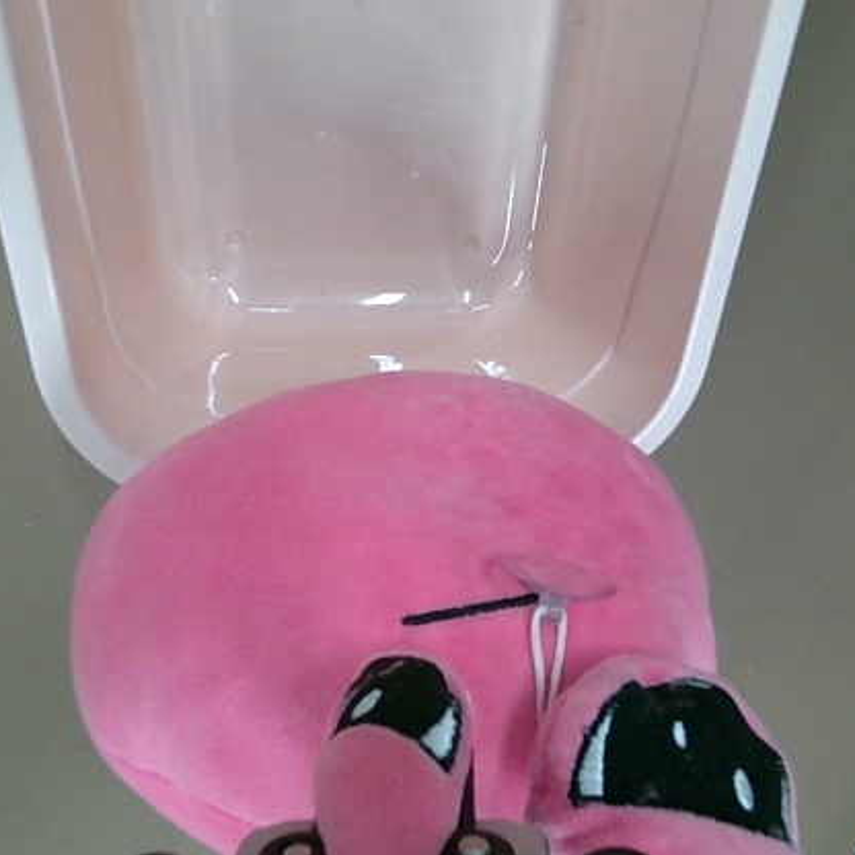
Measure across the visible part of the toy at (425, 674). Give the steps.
Actual span ≈ 16.0 cm
Opposite edges: (83, 711), (714, 643)
Apparent span = sqrt((714 - 83)^2 + (711 - 643)^2) = 635 px
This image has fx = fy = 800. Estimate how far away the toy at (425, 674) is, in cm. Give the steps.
Depth = focal length * actual span / apparent span = 800 * 16.0 / 635 = 20.2 cm
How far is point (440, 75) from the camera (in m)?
0.359
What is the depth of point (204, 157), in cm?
35.5
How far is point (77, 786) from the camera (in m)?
0.552
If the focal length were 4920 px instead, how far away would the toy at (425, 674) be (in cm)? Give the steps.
Depth = focal length * actual span / apparent span = 4920 * 16.0 / 635 = 124.0 cm
